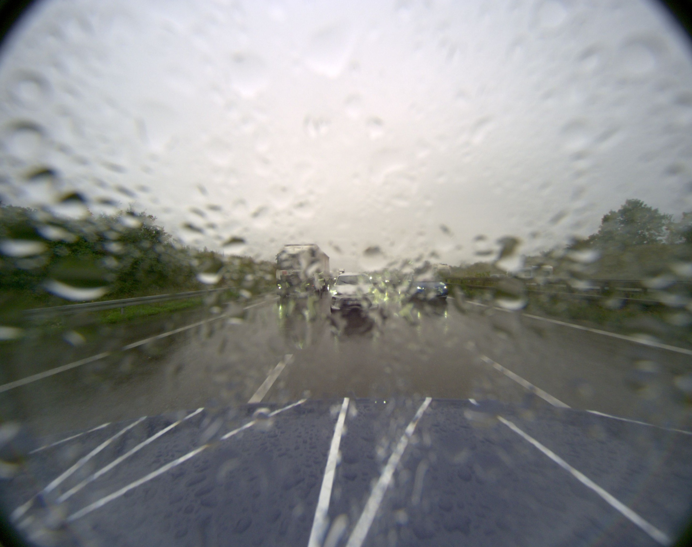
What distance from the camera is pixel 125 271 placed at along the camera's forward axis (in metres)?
13.7

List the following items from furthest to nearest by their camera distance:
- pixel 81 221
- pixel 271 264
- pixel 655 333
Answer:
pixel 271 264, pixel 81 221, pixel 655 333

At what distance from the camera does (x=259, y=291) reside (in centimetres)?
2343

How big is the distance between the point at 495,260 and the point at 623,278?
4009 centimetres

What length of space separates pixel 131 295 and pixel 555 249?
2531 inches

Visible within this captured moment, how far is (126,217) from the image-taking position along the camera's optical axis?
16.2 meters

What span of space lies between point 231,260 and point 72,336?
90.7ft

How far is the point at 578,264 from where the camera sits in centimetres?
3713

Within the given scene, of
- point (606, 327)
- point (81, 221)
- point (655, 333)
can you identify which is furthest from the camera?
point (81, 221)

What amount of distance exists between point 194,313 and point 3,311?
644 cm

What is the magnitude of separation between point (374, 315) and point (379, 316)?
29 cm

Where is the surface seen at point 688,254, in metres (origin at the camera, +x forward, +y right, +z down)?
(26.05, 36.61, -2.33)

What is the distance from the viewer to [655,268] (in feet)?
87.5

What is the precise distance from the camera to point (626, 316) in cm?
627

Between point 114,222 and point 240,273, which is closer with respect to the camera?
point 114,222

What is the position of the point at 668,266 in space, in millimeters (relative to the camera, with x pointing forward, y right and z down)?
(26112, 34464, -1058)

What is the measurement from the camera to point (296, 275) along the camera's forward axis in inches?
654

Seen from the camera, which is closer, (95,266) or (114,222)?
(95,266)

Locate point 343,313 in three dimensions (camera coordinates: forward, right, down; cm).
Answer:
(862, -13, 131)

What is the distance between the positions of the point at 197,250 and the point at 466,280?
28850 mm

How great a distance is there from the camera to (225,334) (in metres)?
7.14

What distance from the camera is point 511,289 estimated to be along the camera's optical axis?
12.9 m

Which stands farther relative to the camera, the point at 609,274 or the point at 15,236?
the point at 609,274
